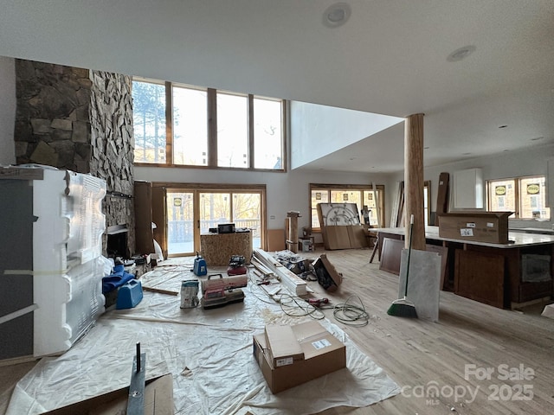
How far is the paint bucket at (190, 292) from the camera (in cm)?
295.1
